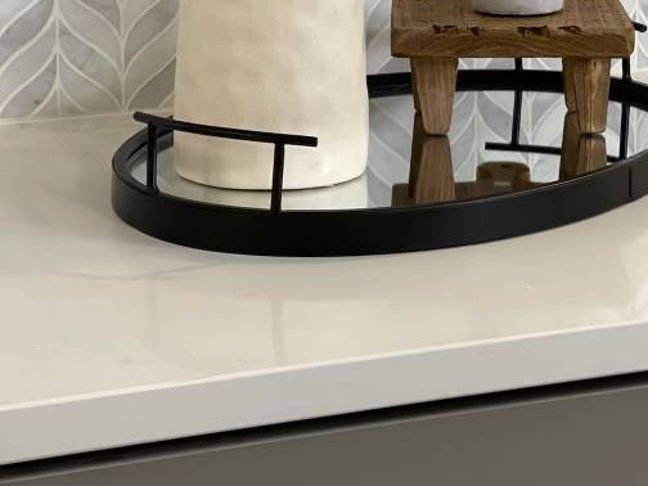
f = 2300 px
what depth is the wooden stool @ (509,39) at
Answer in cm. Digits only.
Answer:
152.1
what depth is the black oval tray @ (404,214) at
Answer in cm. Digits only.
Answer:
133.5
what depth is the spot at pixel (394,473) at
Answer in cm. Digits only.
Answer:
120.4
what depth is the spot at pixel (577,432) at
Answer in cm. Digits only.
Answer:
123.3
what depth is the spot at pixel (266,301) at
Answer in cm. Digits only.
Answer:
126.7
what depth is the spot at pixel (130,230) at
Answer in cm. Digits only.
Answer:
138.1
